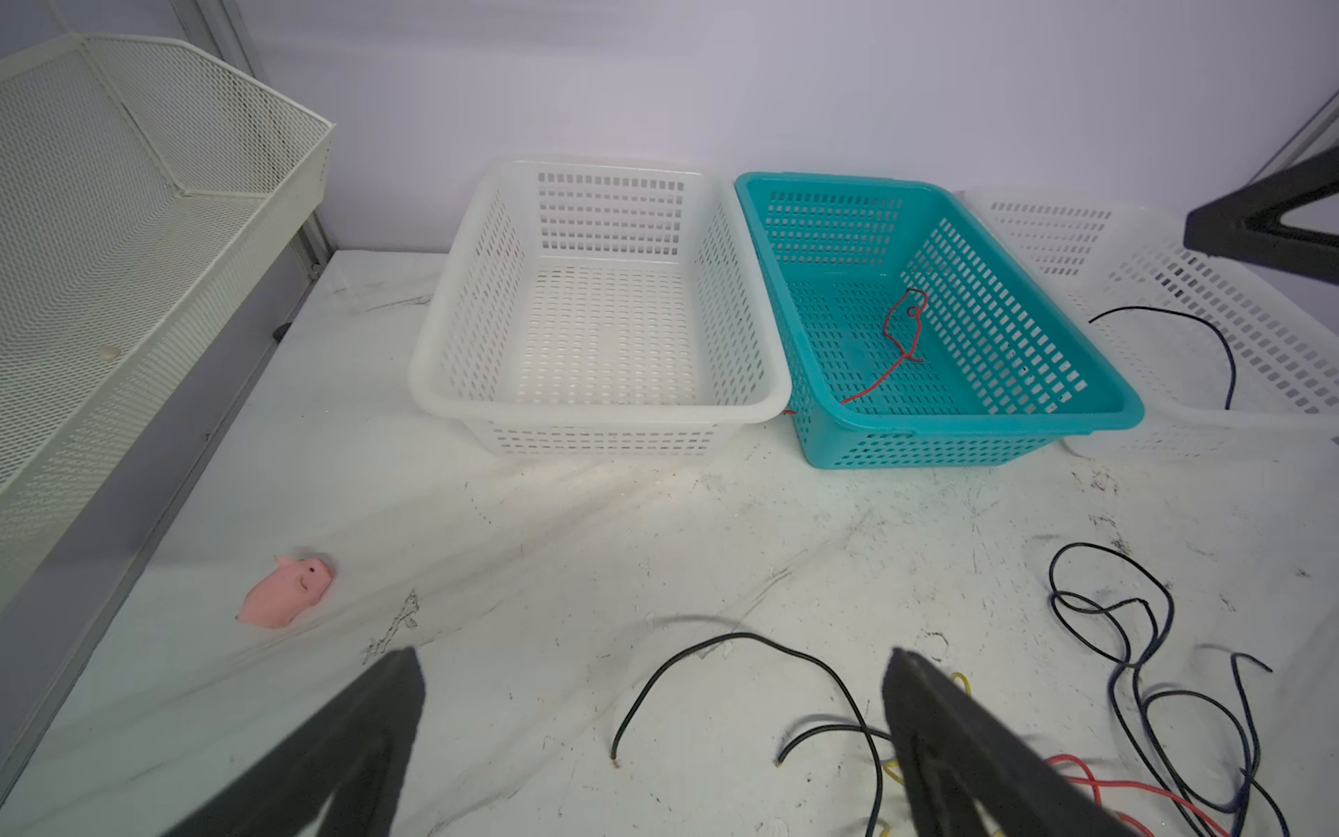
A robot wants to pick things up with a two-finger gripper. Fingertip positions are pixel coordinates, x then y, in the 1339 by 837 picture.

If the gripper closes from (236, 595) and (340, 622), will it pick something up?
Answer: Yes

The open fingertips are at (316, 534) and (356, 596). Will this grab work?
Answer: No

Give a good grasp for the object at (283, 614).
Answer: [[262, 570], [326, 626]]

